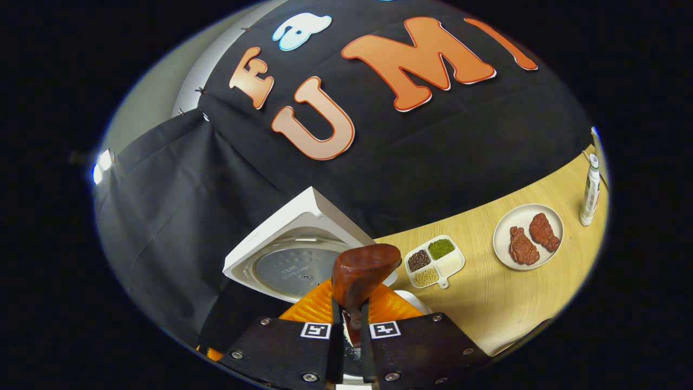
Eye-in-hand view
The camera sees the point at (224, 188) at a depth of 77.4 cm.
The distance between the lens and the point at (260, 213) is 81.6 cm.
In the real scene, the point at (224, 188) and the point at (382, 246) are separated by 98.0 cm, point to point.
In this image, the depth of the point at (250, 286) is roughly 21.4 cm.
